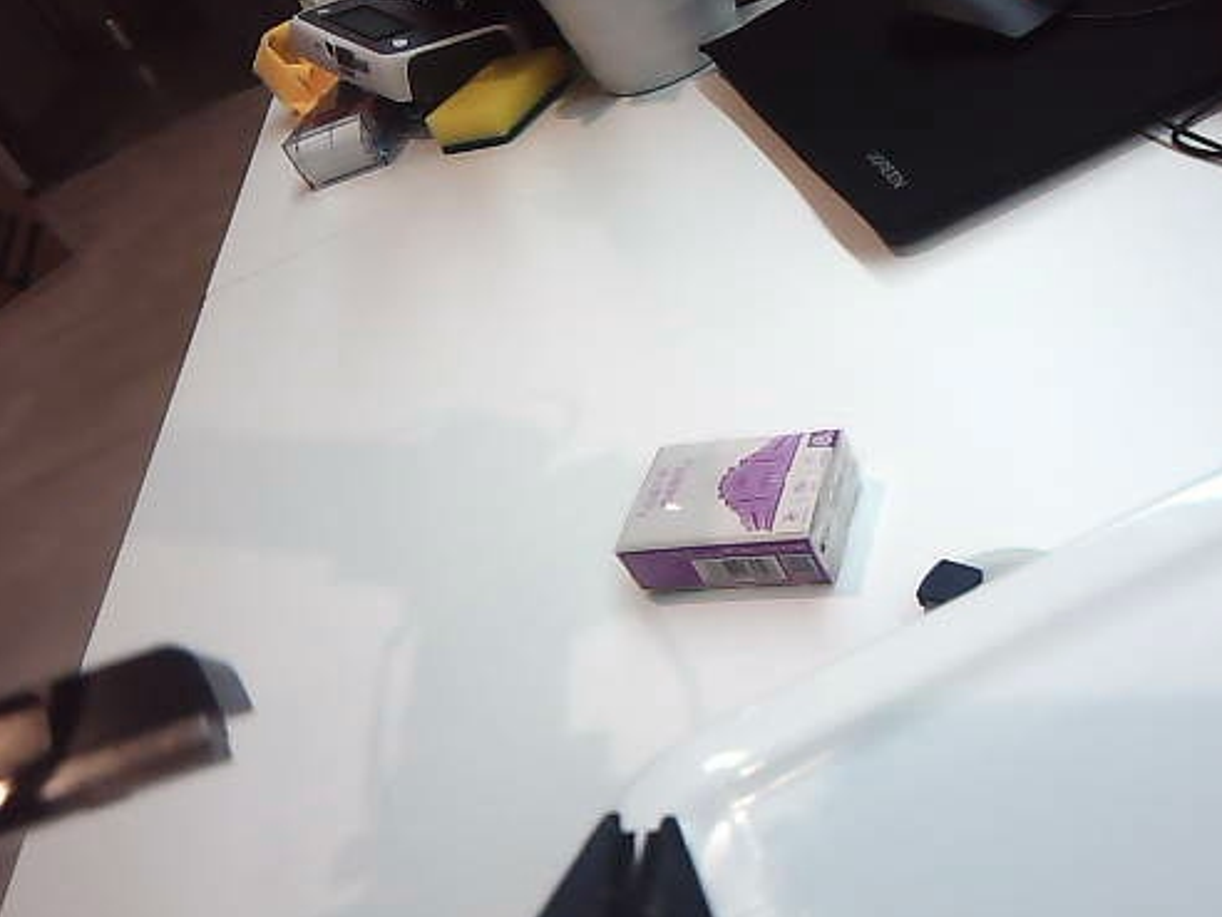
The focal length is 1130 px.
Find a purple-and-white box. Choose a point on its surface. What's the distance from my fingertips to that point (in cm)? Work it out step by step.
Where the fingertips would meet: pixel (643, 864), depth ≈ 9.6 cm
Purple-and-white box: pixel (726, 513), depth ≈ 38.7 cm
Ahead = object depth − fingertip depth = 38.7 − 9.6 = 29.1 cm
Right of the fingertips ≈ 0.1 cm
Down from the fingertips ≈ -0.7 cm
Total distance = √(ahead² + right² + down²) = √(29.1² + 0.1² + (-0.7)²) = 29.1 cm
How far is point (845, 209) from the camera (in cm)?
59.3
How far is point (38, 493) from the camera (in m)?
2.43
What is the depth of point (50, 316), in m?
3.31
